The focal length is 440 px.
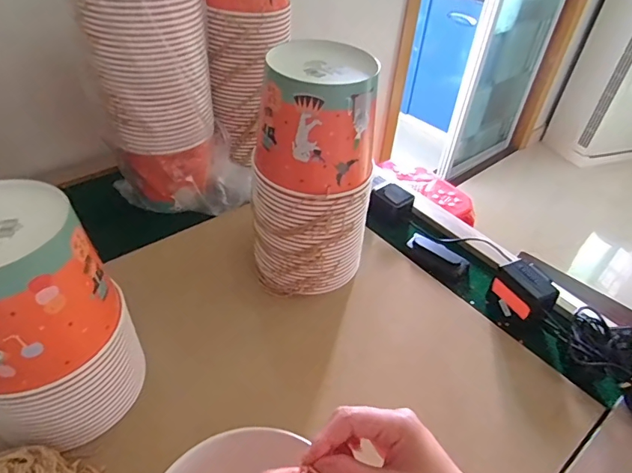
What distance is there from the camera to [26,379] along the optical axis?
39.0cm

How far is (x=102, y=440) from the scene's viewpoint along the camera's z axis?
48.1 cm

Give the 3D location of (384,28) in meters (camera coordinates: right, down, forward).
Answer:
(0.216, -0.656, 1.394)

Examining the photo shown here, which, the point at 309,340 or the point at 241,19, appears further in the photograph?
the point at 241,19

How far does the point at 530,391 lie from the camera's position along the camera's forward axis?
55.1 cm

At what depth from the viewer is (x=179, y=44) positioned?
0.60m

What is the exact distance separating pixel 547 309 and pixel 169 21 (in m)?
0.63

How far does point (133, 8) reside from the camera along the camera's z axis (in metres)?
0.55

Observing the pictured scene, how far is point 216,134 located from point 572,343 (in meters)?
0.64

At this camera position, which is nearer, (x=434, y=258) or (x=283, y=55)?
(x=283, y=55)

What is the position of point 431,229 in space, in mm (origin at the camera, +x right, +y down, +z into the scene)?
(205, -13, 783)

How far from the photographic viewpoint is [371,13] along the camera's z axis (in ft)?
4.51

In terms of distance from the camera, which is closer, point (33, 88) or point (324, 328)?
point (324, 328)

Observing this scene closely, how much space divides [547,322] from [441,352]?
0.500 feet

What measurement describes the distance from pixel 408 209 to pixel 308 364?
1.189 feet

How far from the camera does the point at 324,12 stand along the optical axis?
57.02 inches

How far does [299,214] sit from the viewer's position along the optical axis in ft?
1.83

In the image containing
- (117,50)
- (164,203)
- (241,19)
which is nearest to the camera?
(117,50)

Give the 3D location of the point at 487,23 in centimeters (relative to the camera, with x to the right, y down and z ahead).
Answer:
(72.0, -89.3, 185.1)

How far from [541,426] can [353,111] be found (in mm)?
428

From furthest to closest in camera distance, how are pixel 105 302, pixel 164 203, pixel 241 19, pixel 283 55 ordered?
pixel 164 203, pixel 241 19, pixel 283 55, pixel 105 302

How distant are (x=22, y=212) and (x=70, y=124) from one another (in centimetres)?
53.0

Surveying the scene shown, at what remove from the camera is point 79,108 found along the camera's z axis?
825 millimetres
